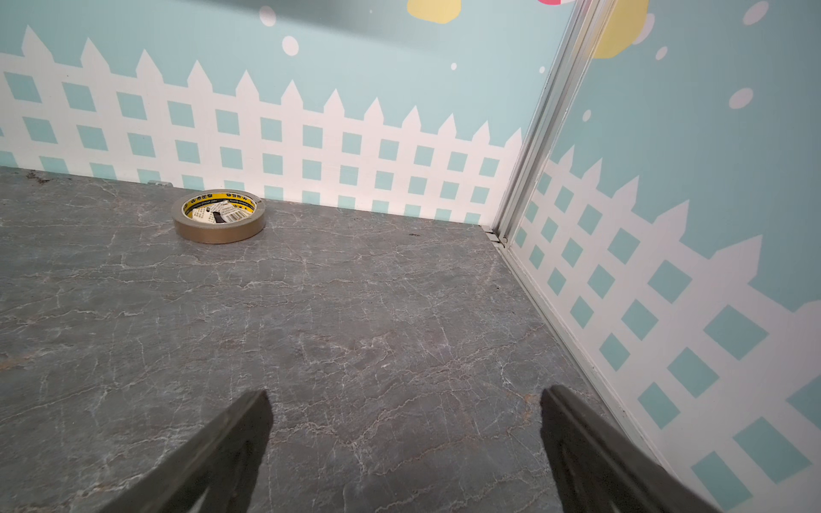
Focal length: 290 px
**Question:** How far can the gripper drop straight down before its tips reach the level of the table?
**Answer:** roughly 12.1 cm

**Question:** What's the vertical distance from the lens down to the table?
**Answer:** roughly 21.2 cm

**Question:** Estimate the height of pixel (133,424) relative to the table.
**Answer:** roughly 0.0 cm

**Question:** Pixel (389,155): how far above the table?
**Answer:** roughly 8.0 cm

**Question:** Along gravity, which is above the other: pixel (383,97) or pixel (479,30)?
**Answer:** pixel (479,30)

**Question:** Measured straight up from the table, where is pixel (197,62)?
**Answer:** roughly 15.6 cm

